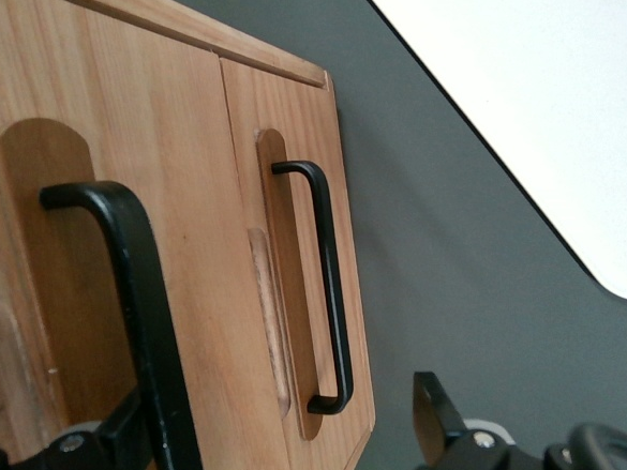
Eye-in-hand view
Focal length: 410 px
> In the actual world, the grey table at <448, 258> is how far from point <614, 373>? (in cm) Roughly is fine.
The distance is about 15 cm.
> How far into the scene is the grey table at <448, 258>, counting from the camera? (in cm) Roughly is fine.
Roughly 35 cm from the viewpoint.
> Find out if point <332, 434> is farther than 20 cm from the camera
yes
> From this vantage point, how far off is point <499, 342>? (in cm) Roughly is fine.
Around 35 cm.
